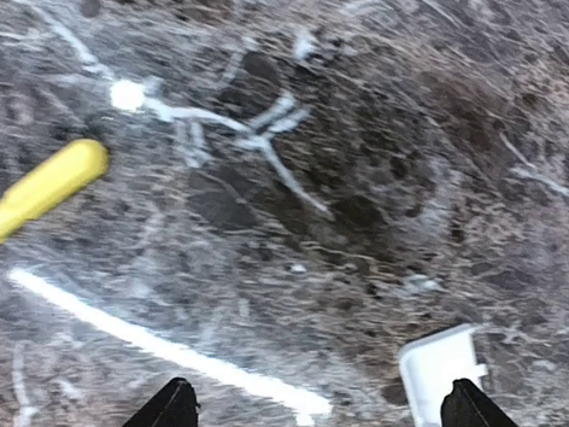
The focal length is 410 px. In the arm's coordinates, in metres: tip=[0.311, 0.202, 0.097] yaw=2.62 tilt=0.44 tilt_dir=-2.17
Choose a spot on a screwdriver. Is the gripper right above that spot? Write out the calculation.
Screwdriver: pixel (81, 161)
Going straight down, the gripper lands at: (314, 306)
Gap right in the picture ~ -0.105 m
Gap up in the picture ~ 0.066 m
Picture right, in the arm's axes = (cos(yaw), sin(yaw)) = (cos(2.62), sin(2.62)) = (-0.867, 0.498)
Picture up, in the arm's axes = (-sin(yaw), cos(yaw)) = (-0.498, -0.867)
Move = gap right * picture right + gap up * picture up = -0.105 * (-0.867, 0.498) + 0.066 * (-0.498, -0.867) = (0.058, -0.110) m
Target = tip + move = (0.311, 0.202) + (0.058, -0.110) = (0.369, 0.092) m
Distance to move = sqrt(0.058**2 + (-0.110)**2) = 0.124 m
Lined up (within 0.02 m)? 0.124 >= 0.02, so no
